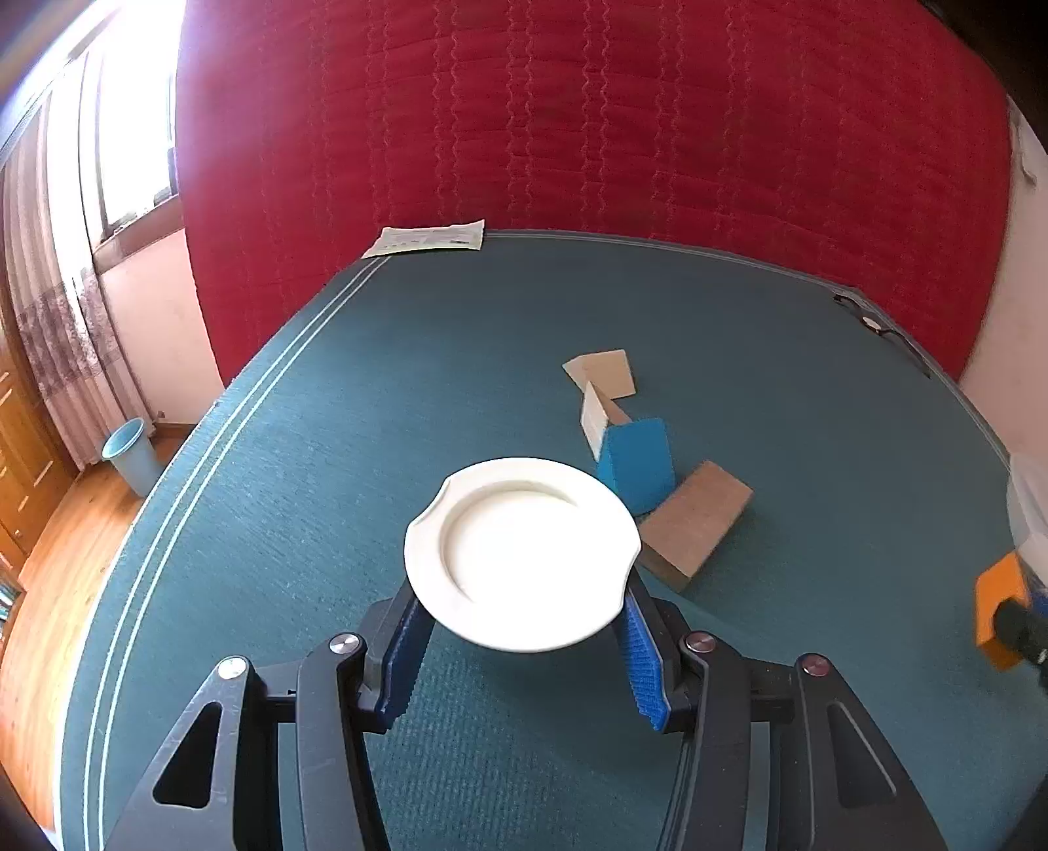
1. 4 centimetres of clearance, enough for the white plate?
A) No
B) Yes
A
2. What is the distance between the camera and the white plate?
A) 11.3 centimetres
B) 5.2 centimetres
A
3. Which has the larger depth value, the tan tile or the blue block seen at <637, 462>?
A) the tan tile
B) the blue block
A
4. What depth would a depth sensor at the camera report for the brown block seen at <695, 524>?
A) 14.7 centimetres
B) 29.4 centimetres
C) 7.3 centimetres
A
